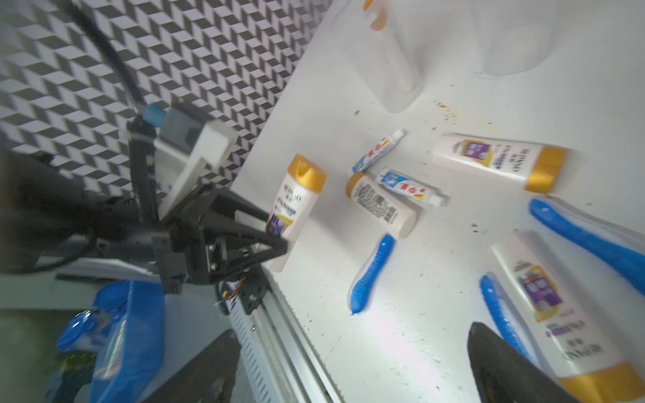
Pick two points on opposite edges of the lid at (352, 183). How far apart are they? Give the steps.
Actual span ≈ 3.8 cm
Edges: (346, 194), (360, 172)
Span in the image = sqrt((360 - 346)^2 + (194 - 172)^2) = 26 px
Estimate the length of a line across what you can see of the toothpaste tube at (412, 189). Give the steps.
Actual span ≈ 9.7 cm
Edges: (379, 174), (443, 205)
Span in the image = sqrt((443 - 379)^2 + (205 - 174)^2) = 71 px
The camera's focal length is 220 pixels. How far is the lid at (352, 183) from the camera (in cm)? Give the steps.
Depth = focal length * actual span / span in the image = 220 * 3.8 / 26 = 32.2 cm
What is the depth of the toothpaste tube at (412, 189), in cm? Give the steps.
Depth = focal length * actual span / span in the image = 220 * 9.7 / 71 = 30.1 cm
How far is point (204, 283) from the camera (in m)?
0.214
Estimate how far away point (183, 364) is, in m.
0.480
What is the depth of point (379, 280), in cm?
28.2
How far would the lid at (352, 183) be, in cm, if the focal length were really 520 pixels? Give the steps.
Depth = focal length * actual span / span in the image = 520 * 3.8 / 26 = 76.0 cm
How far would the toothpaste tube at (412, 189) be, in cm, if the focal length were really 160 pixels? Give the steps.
Depth = focal length * actual span / span in the image = 160 * 9.7 / 71 = 21.9 cm
